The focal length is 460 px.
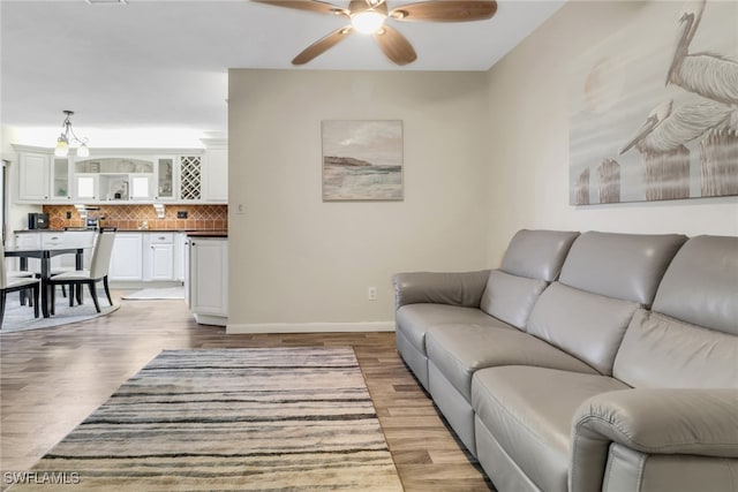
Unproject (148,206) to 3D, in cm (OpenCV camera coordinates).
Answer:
(-390, -69, 805)

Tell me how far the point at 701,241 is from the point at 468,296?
1736 mm

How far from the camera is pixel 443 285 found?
3352 millimetres

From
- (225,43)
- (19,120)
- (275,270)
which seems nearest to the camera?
(225,43)

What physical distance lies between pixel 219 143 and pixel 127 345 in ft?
14.5

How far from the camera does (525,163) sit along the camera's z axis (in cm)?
366

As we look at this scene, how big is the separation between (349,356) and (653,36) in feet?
9.10

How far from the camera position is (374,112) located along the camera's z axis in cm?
438

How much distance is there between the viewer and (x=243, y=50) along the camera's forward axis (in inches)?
150

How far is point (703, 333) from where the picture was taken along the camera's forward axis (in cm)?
154

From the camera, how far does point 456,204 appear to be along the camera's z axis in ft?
14.6

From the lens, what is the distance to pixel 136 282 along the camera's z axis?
7.61 meters

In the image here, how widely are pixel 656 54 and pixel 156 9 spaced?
3.03 metres

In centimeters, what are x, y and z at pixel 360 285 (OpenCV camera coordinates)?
(-8, 38, 441)

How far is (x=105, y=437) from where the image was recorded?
7.15 ft

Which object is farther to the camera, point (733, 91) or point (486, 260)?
point (486, 260)

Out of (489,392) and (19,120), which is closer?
(489,392)

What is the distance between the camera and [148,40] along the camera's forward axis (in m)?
3.59

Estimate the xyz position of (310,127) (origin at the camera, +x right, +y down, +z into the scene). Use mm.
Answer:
(-555, -1132, 4348)

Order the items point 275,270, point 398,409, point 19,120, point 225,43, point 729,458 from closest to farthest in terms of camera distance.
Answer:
point 729,458
point 398,409
point 225,43
point 275,270
point 19,120

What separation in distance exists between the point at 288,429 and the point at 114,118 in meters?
5.63

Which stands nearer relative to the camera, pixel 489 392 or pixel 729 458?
pixel 729 458

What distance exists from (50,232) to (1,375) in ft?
15.9
